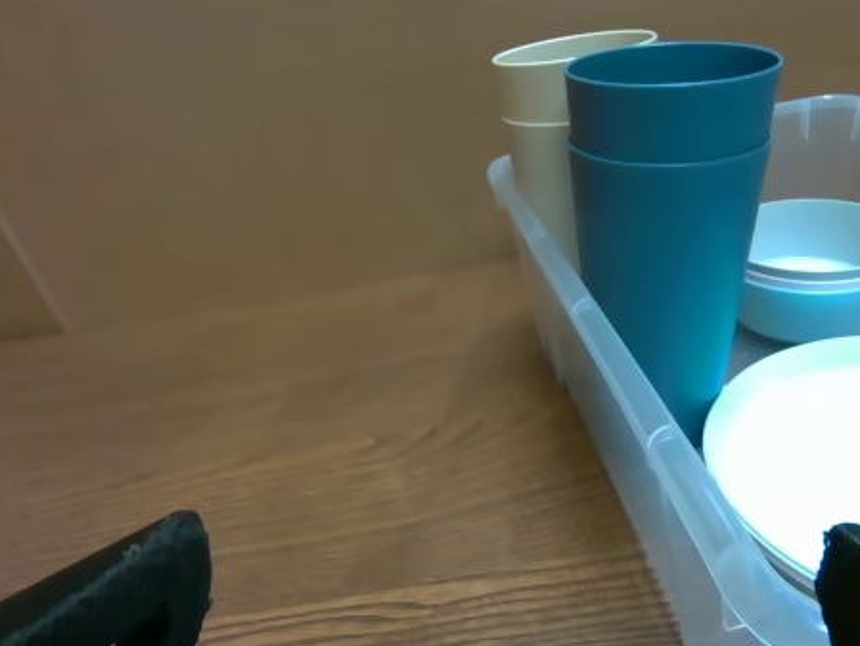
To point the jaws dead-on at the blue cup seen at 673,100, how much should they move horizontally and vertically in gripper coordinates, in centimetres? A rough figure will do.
Right 6 centimetres and up 5 centimetres.
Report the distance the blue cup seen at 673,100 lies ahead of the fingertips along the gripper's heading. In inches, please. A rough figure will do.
About 7 inches.
